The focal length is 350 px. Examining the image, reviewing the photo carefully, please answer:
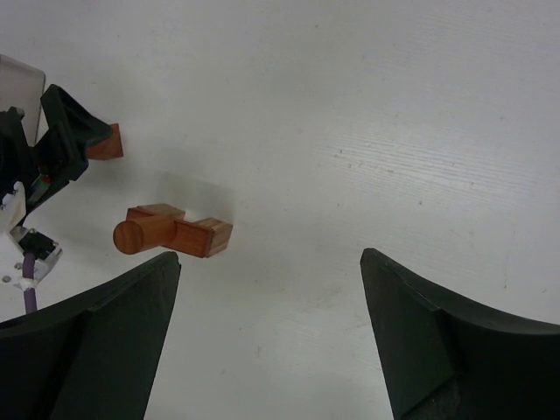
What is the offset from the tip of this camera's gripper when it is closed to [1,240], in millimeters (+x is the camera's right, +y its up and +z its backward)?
(-207, -2, -109)

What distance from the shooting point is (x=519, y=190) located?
1.155 ft

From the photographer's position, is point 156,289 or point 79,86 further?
point 79,86

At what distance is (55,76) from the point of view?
0.43 metres

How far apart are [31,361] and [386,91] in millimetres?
377

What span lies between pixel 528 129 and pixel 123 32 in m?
0.46

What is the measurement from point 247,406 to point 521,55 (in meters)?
0.49

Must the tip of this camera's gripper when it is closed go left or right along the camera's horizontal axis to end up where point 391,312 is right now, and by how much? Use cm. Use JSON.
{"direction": "right", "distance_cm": 4.0}

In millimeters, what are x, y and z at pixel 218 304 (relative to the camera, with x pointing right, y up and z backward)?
(-77, -112, -419)

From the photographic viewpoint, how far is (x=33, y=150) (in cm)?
30.2

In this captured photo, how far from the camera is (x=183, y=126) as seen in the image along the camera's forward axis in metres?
0.41

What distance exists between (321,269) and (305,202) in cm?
7.9

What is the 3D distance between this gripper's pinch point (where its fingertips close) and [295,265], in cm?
25.4

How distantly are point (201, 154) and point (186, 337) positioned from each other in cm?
22.6

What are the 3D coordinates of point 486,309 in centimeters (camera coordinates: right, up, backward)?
(5.0, -2.4, -8.3)

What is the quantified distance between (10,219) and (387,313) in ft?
0.95

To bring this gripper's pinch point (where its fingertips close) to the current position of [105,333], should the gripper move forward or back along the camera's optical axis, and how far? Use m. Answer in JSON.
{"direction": "back", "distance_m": 0.062}

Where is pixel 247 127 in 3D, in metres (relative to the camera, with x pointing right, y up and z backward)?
(-0.040, 0.097, -0.396)

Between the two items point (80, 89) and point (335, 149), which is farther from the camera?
point (80, 89)

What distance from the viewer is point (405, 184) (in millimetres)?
371

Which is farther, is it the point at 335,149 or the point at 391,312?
the point at 335,149

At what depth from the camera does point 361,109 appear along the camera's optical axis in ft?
1.22

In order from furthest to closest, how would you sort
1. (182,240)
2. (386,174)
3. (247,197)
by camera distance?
1. (247,197)
2. (386,174)
3. (182,240)

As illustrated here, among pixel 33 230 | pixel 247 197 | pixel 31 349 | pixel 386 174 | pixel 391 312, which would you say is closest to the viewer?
pixel 31 349

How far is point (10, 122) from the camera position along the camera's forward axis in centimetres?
29.6

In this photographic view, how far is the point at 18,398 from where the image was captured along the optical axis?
6.1cm

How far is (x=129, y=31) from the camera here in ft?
1.35
